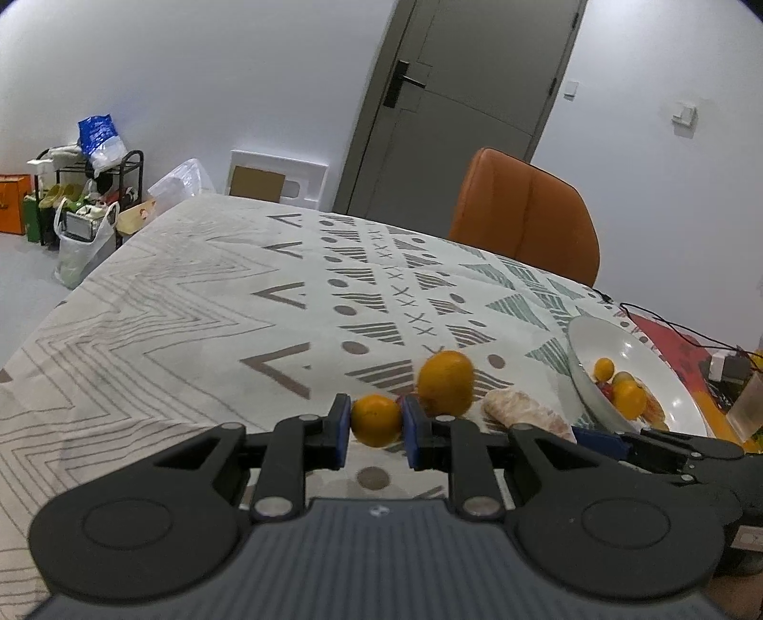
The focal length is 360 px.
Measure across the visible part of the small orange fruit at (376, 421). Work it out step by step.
Physical size ≈ 2.2 cm
Opposite edges: (376, 394), (376, 447)
Size in the image = 447 - 394 = 53 px
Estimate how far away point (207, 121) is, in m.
1.29
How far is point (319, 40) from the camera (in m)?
1.16
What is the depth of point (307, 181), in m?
1.52
